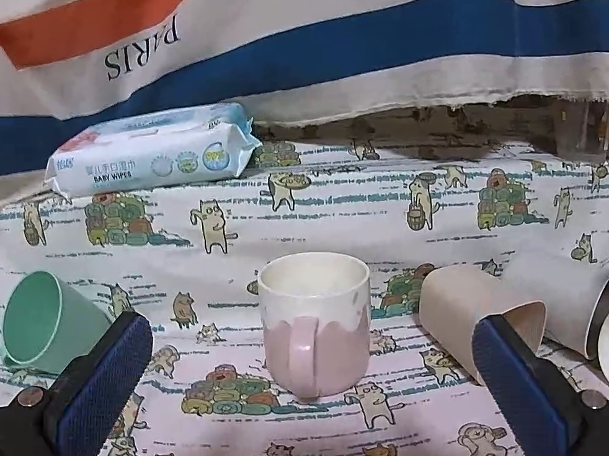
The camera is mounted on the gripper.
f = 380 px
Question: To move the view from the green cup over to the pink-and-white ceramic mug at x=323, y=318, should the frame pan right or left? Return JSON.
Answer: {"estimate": "right"}

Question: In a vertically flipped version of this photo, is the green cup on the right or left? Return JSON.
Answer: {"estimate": "left"}

